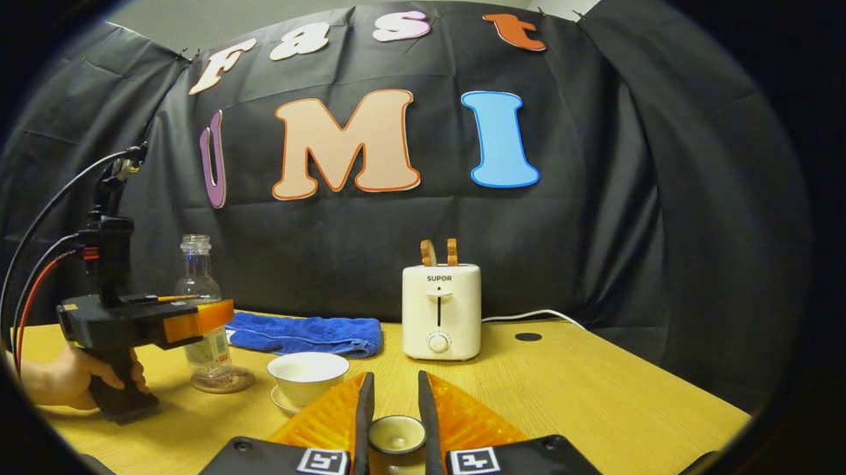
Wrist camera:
From the camera's view, does the white teacup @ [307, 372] sit to the right or to the left of the white toaster?

left

To get to the white teacup, which way along the depth axis does the white toaster move, closer to the camera or farther from it?

closer

When the bottle is moved to the white toaster, does it go right or left in the photo?

right

To reach the bottle, which way would the blue cloth @ [346, 336] need to slide across the image, right or left?

left

